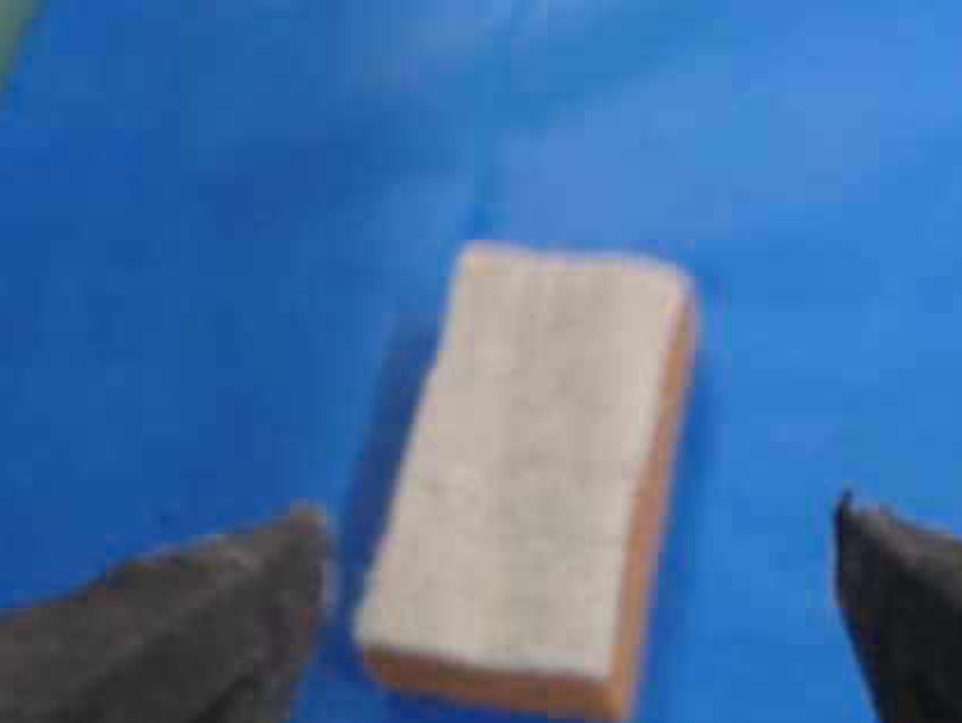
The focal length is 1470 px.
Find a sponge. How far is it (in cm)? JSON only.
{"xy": [528, 510], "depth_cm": 31.1}
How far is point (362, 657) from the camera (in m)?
0.33
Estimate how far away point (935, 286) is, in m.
0.35
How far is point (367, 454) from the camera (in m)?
0.36
